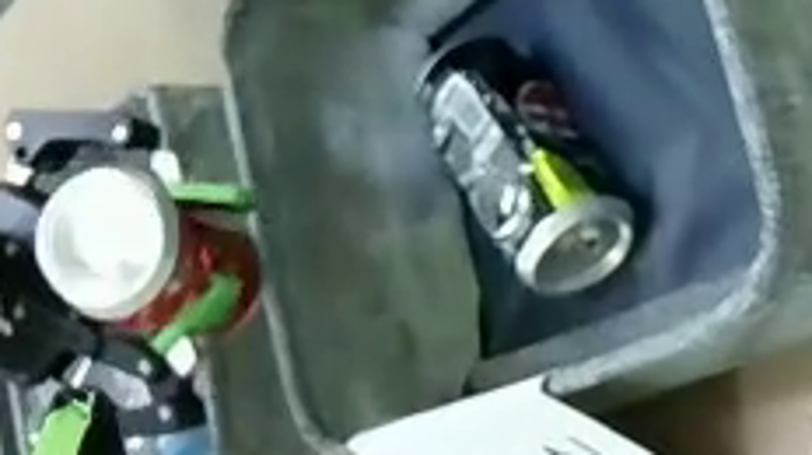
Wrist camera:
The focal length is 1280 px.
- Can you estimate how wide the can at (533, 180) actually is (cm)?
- around 5.5 cm
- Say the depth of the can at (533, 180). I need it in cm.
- around 50.3 cm
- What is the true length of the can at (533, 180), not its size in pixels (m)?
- around 0.115 m
